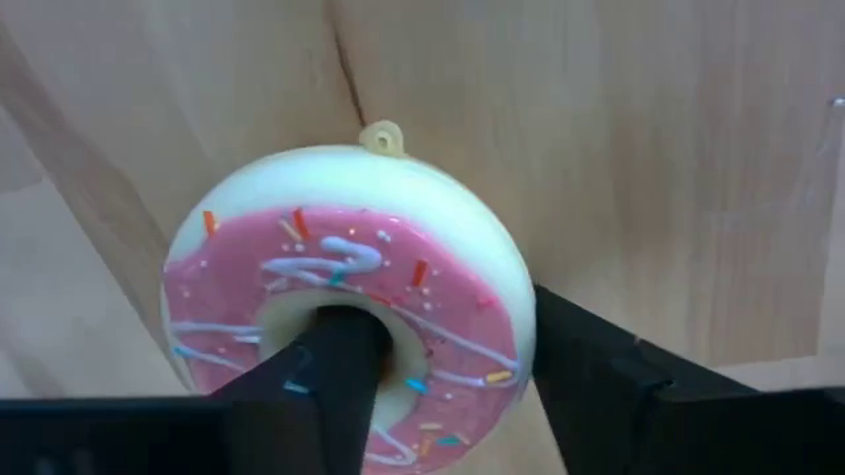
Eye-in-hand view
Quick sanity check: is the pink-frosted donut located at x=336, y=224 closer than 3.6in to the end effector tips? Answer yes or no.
yes
